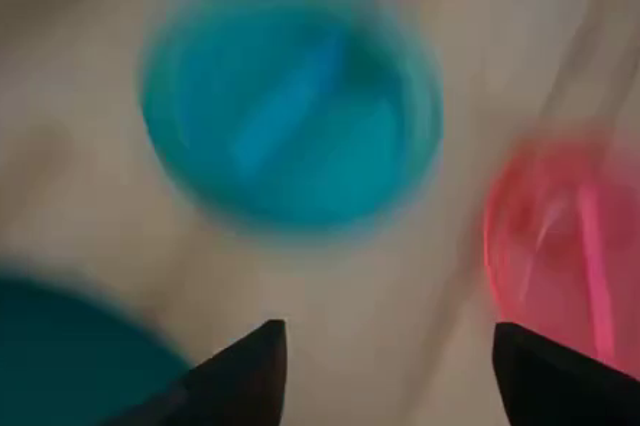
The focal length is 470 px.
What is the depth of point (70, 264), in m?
0.204
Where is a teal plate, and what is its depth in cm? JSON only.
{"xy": [293, 107], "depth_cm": 24.7}
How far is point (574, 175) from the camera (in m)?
0.286
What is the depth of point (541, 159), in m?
0.282
